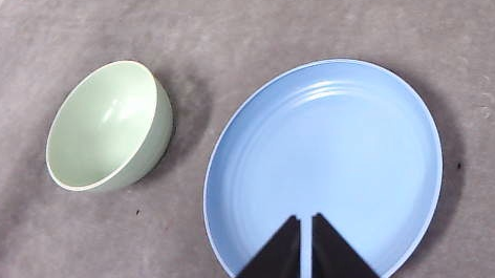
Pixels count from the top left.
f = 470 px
how far the blue plate at (334, 140) from the green bowl at (110, 133)
[inches] Number only.
10.6

Range to the green bowl at (110, 133) (inches)? Number only.
20.5

Would the green bowl at (110, 133) make it through a 3 inches-wide passage?
No.

Where along the depth axis is the blue plate at (334, 140), counting from the camera (inches)? Number only.
15.5

